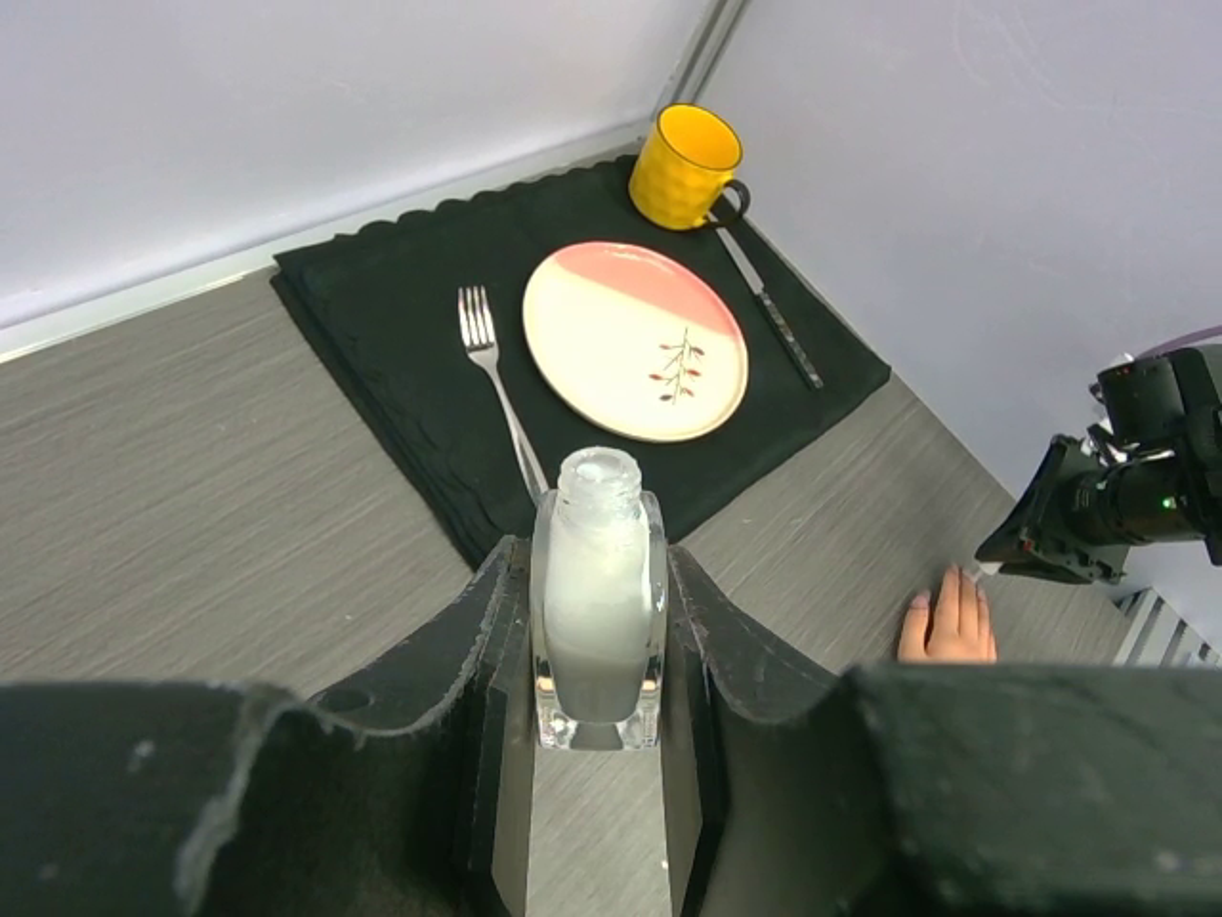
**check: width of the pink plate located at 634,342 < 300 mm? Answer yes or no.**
yes

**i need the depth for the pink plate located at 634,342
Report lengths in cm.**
65.0 cm

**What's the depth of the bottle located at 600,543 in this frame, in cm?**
11.6 cm

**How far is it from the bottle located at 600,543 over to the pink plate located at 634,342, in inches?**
21.5 in

